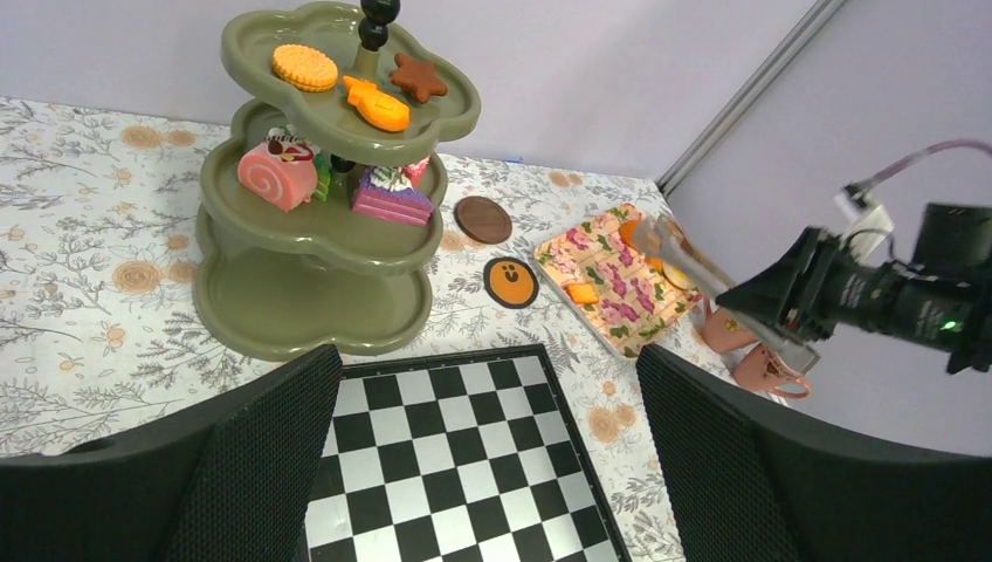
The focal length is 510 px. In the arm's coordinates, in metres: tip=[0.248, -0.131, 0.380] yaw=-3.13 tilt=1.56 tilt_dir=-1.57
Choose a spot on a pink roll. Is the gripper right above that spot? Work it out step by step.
Pink roll: pixel (280, 180)
Spot straight below the gripper: below the image
Gap right in the image ≈ -0.107 m
Gap up in the image ≈ 0.253 m
Image right, in the arm's axes = (cos(yaw), sin(yaw)) = (cos(-3.13), sin(-3.13)) = (-1.000, -0.012)
Image up, in the arm's axes = (-sin(yaw), cos(yaw)) = (0.012, -1.000)
Move = gap right × image right + gap up × image up = -0.107 × (-1.000, -0.012) + 0.253 × (0.012, -1.000) = (0.110, -0.252) m
Target = tip + move = (0.248, -0.131) + (0.110, -0.252) = (0.358, -0.383) m
Distance to move = √(0.110² + (-0.252)²) = 0.275 m
Lined up (within 0.02 m)? 0.275 ≥ 0.02, so no
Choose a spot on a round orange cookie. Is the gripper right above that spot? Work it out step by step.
Round orange cookie: pixel (304, 67)
Spot straight below the gripper: below the image
Gap right in the image ≈ -0.107 m
Gap up in the image ≈ 0.284 m
Image right, in the arm's axes = (cos(yaw), sin(yaw)) = (cos(-3.13), sin(-3.13)) = (-1.000, -0.012)
Image up, in the arm's axes = (-sin(yaw), cos(yaw)) = (0.012, -1.000)
Move = gap right × image right + gap up × image up = -0.107 × (-1.000, -0.012) + 0.284 × (0.012, -1.000) = (0.110, -0.283) m
Target = tip + move = (0.248, -0.131) + (0.110, -0.283) = (0.358, -0.414) m
Distance to move = √(0.110² + (-0.283)²) = 0.304 m
Lined up (within 0.02 m)? 0.304 ≥ 0.02, so no
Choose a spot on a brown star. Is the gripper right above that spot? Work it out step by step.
Brown star: pixel (414, 75)
Spot straight below the gripper: below the image
Gap right in the image ≈ -0.026 m
Gap up in the image ≈ 0.321 m
Image right, in the arm's axes = (cos(yaw), sin(yaw)) = (cos(-3.13), sin(-3.13)) = (-1.000, -0.012)
Image up, in the arm's axes = (-sin(yaw), cos(yaw)) = (0.012, -1.000)
Move = gap right × image right + gap up × image up = -0.026 × (-1.000, -0.012) + 0.321 × (0.012, -1.000) = (0.030, -0.321) m
Target = tip + move = (0.248, -0.131) + (0.030, -0.321) = (0.278, -0.452) m
Distance to move = √(0.030² + (-0.321)²) = 0.322 m
Lined up (within 0.02 m)? 0.322 ≥ 0.02, so no
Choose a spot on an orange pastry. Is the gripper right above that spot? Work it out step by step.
Orange pastry: pixel (380, 108)
Spot straight below the gripper: below the image
Gap right in the image ≈ -0.046 m
Gap up in the image ≈ 0.260 m
Image right, in the arm's axes = (cos(yaw), sin(yaw)) = (cos(-3.13), sin(-3.13)) = (-1.000, -0.012)
Image up, in the arm's axes = (-sin(yaw), cos(yaw)) = (0.012, -1.000)
Move = gap right × image right + gap up × image up = -0.046 × (-1.000, -0.012) + 0.260 × (0.012, -1.000) = (0.049, -0.259) m
Target = tip + move = (0.248, -0.131) + (0.049, -0.259) = (0.297, -0.390) m
Distance to move = √(0.049² + (-0.259)²) = 0.264 m
Lined up (within 0.02 m)? 0.264 ≥ 0.02, so no
